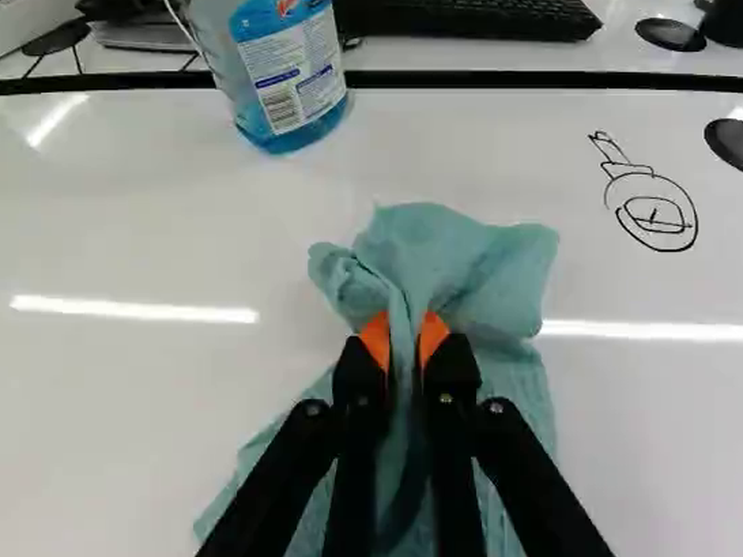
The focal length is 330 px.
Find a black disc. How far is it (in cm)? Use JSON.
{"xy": [668, 33], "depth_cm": 41.7}
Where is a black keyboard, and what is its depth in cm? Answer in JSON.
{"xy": [369, 6], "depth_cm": 39.1}
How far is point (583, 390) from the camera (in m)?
0.194
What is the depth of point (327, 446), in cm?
12.1
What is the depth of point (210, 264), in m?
0.235
